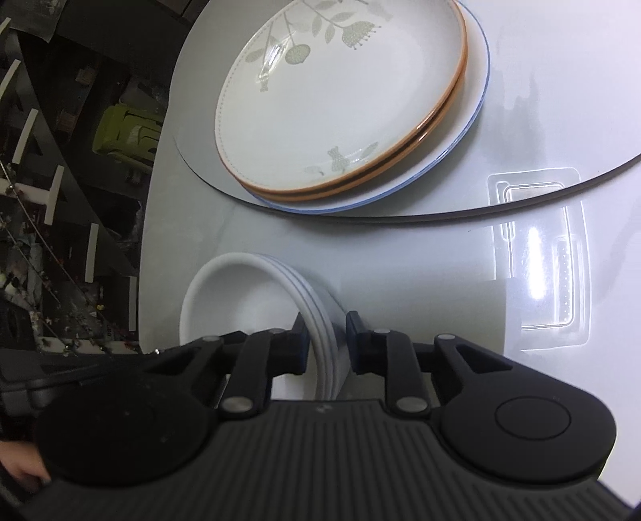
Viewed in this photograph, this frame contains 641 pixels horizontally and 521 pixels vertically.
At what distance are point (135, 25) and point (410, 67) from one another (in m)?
1.485

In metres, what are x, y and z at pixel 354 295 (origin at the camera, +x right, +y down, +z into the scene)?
(0.020, 0.032, 0.199)

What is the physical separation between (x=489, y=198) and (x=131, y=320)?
1354 millimetres

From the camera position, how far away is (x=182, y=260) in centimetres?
31.5

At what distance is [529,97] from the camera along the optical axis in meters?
0.135

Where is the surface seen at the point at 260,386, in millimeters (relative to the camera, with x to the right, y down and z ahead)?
(-15, 33, 64)

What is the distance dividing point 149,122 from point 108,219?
2.405 feet

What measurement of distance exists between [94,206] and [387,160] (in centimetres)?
202.1

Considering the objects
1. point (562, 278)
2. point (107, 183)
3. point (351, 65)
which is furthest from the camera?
point (107, 183)

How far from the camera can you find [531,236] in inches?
5.70

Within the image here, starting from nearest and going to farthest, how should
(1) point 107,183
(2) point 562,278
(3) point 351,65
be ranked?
1. (2) point 562,278
2. (3) point 351,65
3. (1) point 107,183

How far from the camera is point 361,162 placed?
0.137m

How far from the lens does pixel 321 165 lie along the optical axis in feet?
0.550

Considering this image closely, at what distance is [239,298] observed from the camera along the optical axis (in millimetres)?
186

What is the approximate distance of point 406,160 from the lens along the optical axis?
129 millimetres

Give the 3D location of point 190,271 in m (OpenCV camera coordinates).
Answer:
(-0.147, 0.026, 0.303)

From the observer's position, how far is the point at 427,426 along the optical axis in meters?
0.048

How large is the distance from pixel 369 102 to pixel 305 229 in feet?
0.349

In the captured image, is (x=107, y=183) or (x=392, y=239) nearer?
(x=392, y=239)

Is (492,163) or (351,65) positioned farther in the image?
(351,65)

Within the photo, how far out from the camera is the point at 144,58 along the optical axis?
111.5 centimetres

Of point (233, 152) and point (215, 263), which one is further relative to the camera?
point (233, 152)

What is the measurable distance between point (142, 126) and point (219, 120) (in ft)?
4.752
